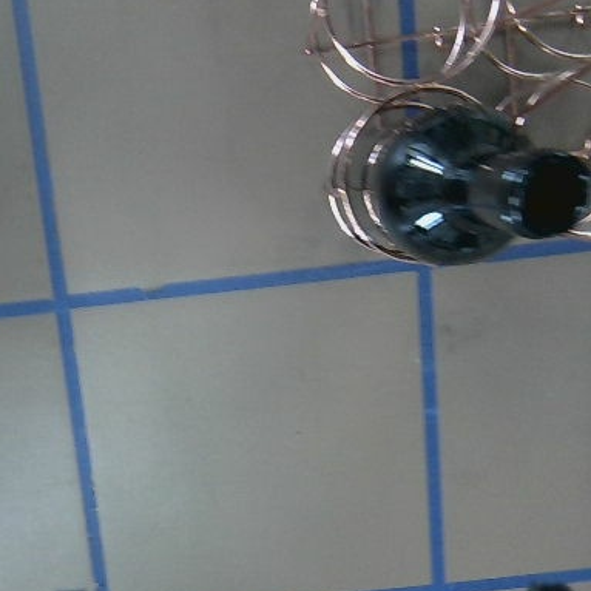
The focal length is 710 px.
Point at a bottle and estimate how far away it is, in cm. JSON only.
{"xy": [465, 185], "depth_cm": 27.4}
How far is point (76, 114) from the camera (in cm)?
45.7
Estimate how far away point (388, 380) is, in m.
0.489
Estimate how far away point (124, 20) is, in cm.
44.7
